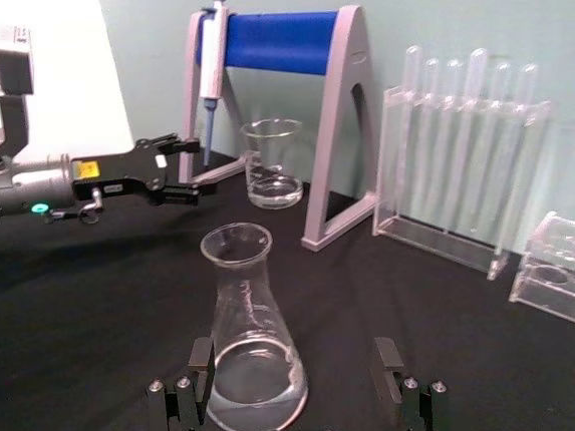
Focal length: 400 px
How far is point (281, 284) from me, looking through this camera (cm)? A rough figure will do. Use a full sentence.
Answer: Looking through the camera, point (281, 284) is about 44 cm away.
I'm trying to figure out how much farther back point (173, 106) is than point (518, 103). Any idea (cm)? A rough figure will do. Use a full sentence.
Answer: Taking point (518, 103) as the reference, point (173, 106) is farther away by 55 cm.
Given point (353, 353) and point (375, 66), return the one farther from the camera. Use a full sentence.
Answer: As for point (353, 353) and point (375, 66), the farther away is point (375, 66).
Could you check if point (94, 60) is closer to the camera than 60 cm?
Answer: no
Depth reading at point (127, 89) (cm)? A rough figure will do. Use a full sentence.
Answer: The distance from the camera to point (127, 89) is 105 cm.
